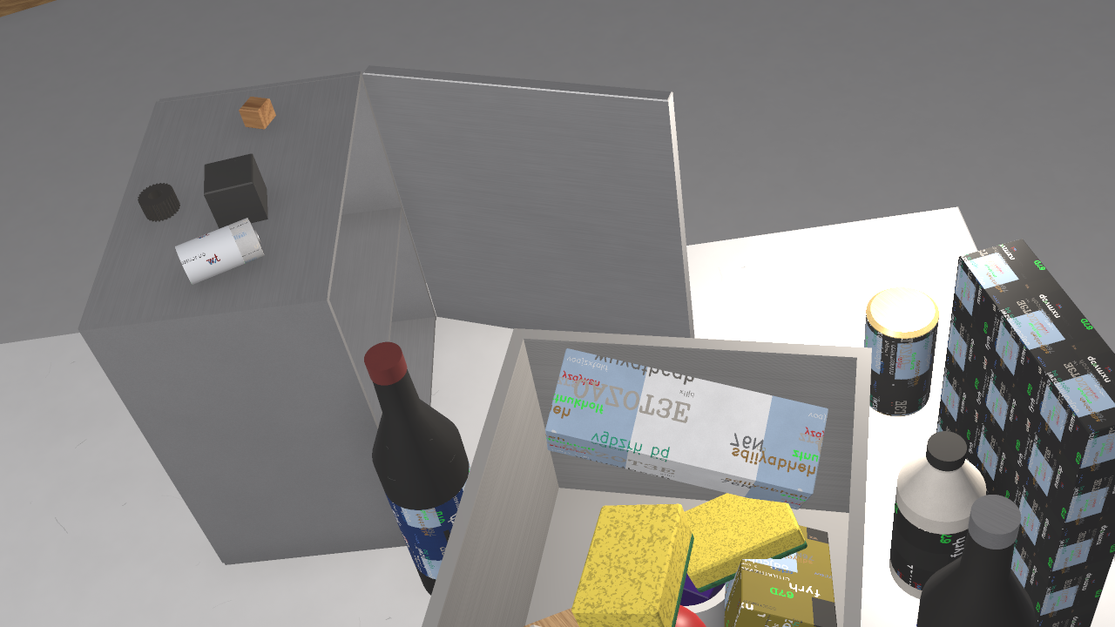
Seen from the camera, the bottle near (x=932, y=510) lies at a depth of 97.0 centimetres.
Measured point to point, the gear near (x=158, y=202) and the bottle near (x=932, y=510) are 68.5 centimetres apart.
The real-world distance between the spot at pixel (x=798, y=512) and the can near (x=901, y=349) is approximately 17.9 centimetres.
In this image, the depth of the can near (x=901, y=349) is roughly 112.4 centimetres.
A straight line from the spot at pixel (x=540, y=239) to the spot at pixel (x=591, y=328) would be 13.1 centimetres long.
